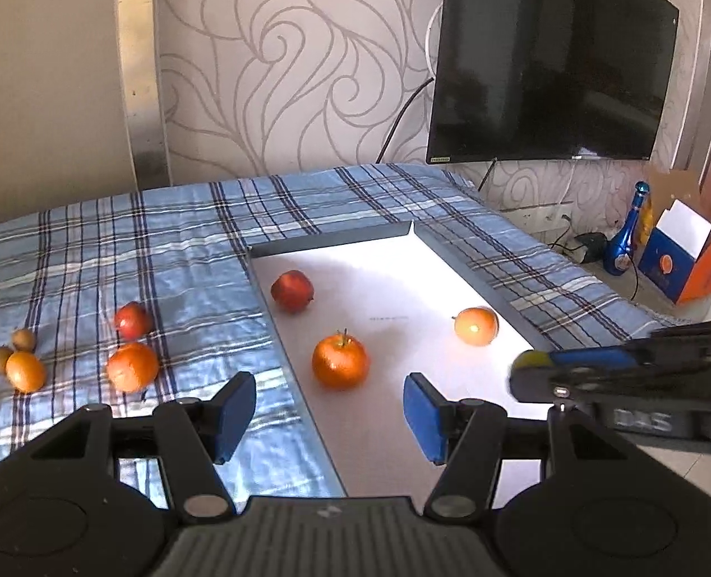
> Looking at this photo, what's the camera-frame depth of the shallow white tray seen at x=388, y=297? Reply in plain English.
That's 37.6 centimeters.
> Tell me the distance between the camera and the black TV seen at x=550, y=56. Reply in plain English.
The depth is 71.0 centimeters.
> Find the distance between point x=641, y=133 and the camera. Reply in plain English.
100.0 centimeters from the camera.
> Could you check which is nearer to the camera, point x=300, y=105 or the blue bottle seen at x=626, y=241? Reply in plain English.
Point x=300, y=105 is closest.
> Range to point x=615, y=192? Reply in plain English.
About 122.1 centimeters.
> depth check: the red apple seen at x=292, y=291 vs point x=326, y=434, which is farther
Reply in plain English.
The red apple seen at x=292, y=291 is farther.
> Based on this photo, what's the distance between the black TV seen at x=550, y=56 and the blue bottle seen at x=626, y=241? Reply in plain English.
Approximately 67.7 centimeters.
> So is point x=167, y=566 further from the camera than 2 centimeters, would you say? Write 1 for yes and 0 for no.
1
